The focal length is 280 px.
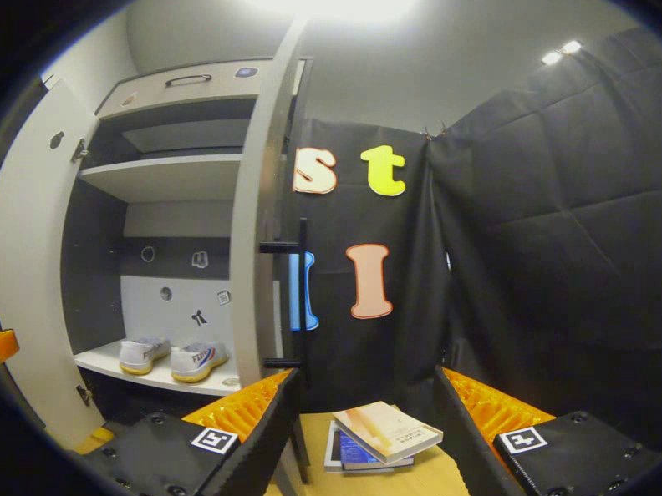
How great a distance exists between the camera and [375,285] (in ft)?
3.36

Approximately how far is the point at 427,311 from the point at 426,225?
0.42m

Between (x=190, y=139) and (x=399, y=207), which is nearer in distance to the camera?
(x=190, y=139)

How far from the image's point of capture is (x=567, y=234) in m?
0.46

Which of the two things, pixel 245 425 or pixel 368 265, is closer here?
pixel 245 425

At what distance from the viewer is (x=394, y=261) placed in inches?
41.58

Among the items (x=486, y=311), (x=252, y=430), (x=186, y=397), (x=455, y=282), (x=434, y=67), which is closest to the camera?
(x=252, y=430)

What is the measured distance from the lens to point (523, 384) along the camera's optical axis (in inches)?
21.81

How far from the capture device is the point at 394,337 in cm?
100.5

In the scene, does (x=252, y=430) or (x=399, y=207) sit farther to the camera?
(x=399, y=207)

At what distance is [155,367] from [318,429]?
53.2cm

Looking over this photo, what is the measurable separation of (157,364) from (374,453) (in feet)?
1.78

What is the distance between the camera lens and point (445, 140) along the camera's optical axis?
1015 mm

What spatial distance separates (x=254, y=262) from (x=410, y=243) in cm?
100.5

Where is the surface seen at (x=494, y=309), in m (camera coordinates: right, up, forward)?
(0.533, -0.229, 0.740)

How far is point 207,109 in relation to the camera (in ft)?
1.53

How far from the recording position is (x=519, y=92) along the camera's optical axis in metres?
0.56

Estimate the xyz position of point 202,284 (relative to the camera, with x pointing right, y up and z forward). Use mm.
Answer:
(-341, -103, 642)

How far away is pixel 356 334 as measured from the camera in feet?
3.22

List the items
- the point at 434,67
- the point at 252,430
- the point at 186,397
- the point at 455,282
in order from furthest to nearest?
the point at 434,67 > the point at 455,282 > the point at 186,397 > the point at 252,430

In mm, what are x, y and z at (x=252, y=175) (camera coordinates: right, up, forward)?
(-52, 53, 164)

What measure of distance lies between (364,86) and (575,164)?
119.6 centimetres

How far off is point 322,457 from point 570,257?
838 mm
